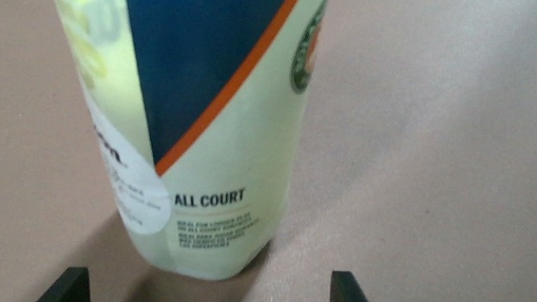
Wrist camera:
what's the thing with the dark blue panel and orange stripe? It looks like a can of tennis balls, labelled ALL COURT.
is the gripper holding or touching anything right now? No, the gripper isn't holding or touching anything that I can see.
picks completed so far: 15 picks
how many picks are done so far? 15 picks
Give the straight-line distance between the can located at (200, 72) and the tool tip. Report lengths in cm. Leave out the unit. 10.5
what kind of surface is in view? a plain pinkish-beige surface
